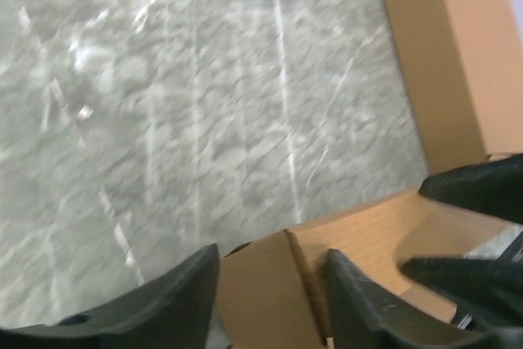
**Question:** In this image, is the cardboard box located at 459,44 less than 200 mm from the tips of the fingers? Answer yes or no.
**Answer:** no

